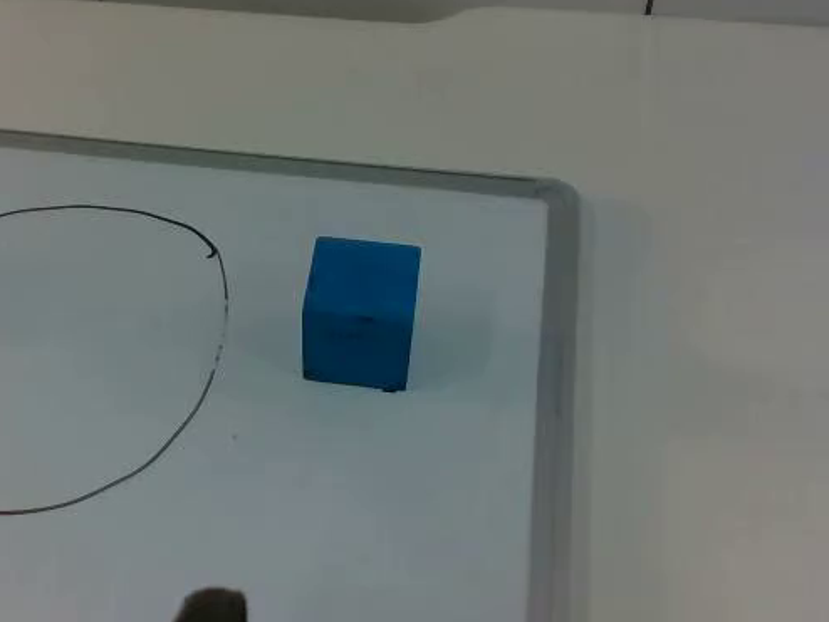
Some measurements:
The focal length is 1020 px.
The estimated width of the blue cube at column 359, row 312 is 4.9 centimetres.
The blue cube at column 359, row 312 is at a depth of 43.9 centimetres.
